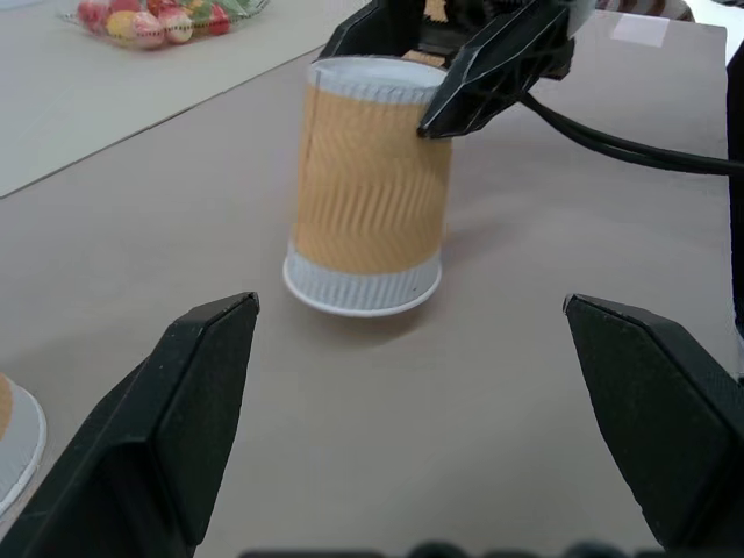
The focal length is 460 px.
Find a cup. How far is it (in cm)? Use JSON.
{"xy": [363, 256], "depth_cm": 17.6}
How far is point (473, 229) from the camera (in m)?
0.262
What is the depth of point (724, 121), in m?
0.374
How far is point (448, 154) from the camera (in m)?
0.171
